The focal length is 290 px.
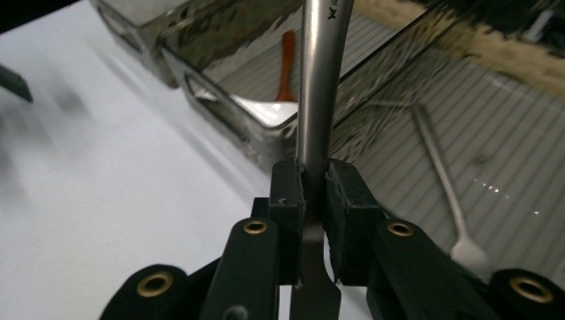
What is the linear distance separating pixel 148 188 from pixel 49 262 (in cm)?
9.0

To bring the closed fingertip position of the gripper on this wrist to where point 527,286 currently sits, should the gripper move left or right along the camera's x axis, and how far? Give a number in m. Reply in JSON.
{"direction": "right", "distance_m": 0.037}

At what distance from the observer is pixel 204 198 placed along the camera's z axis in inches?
9.58

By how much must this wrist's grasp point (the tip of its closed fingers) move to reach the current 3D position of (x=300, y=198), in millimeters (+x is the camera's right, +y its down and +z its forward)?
(-4, 3, -39)

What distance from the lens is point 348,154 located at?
0.223 m

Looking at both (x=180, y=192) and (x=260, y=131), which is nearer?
(x=260, y=131)

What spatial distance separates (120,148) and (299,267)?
0.269 metres

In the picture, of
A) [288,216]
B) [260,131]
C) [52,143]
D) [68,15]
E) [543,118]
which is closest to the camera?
[288,216]

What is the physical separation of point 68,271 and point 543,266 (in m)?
0.339

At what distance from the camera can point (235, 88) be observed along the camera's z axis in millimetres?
315

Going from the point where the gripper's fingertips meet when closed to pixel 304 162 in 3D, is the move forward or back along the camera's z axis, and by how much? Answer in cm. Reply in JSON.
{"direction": "back", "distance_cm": 2.3}

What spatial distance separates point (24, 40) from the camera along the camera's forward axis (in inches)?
16.30

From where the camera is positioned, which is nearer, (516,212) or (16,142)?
(516,212)

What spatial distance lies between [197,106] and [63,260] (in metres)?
0.168

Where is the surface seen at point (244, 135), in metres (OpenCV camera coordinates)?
(-0.030, -0.019, 0.228)

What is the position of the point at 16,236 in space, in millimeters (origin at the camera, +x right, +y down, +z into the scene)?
(-223, 64, 242)

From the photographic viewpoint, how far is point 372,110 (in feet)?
0.661

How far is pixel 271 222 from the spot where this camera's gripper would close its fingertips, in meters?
0.045

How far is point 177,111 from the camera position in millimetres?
305

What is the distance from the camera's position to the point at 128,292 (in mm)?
53

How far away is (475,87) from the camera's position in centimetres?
28.4

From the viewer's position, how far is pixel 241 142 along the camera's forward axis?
0.241 m

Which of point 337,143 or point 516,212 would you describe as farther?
point 516,212

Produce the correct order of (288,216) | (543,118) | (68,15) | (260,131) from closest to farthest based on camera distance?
(288,216)
(260,131)
(543,118)
(68,15)

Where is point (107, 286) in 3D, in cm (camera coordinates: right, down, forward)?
(-12.8, 9.2, 21.1)

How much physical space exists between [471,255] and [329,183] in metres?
0.171
